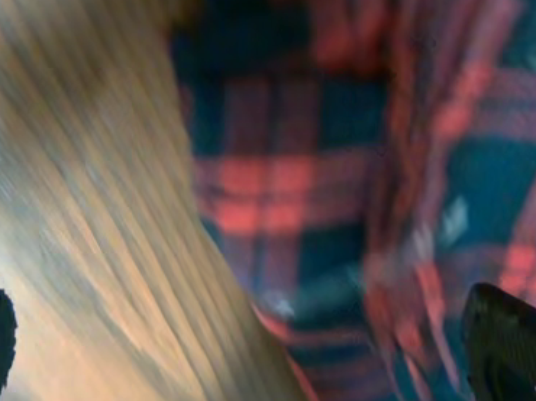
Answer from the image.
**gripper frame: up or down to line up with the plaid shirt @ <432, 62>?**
You'd move up.

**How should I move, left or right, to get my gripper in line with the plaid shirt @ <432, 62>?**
right

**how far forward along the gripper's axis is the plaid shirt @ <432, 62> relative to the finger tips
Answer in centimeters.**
Around 7.5 centimeters to go.

